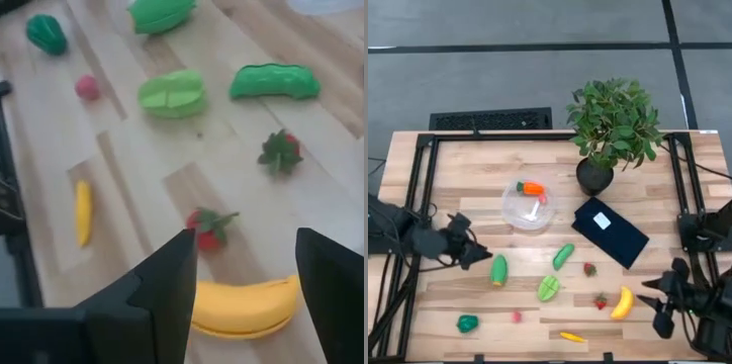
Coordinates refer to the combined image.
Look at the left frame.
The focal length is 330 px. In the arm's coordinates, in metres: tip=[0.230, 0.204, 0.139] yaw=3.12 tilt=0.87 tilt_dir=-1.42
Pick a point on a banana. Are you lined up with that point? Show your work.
Banana: pixel (241, 305)
Spot straight below the gripper: (270, 302)
Error right in the picture ≈ -0.020 m
Error up in the picture ≈ -0.002 m
Picture right, in the arm's axes = (cos(yaw), sin(yaw)) = (cos(3.12), sin(3.12)) = (-1.000, 0.022)
Picture up, in the arm's axes = (-sin(yaw), cos(yaw)) = (-0.022, -1.000)
Move = error right × picture right + error up × picture up = -0.020 × (-1.000, 0.022) + (-0.002) × (-0.022, -1.000) = (0.020, 0.002) m
Target = tip + move = (0.230, 0.204) + (0.020, 0.002) = (0.250, 0.206) m
Length of the move = √(0.020² + 0.002²) = 0.02010 m
Lined up (within 0.02 m)? 0.02010 ≥ 0.02, so no
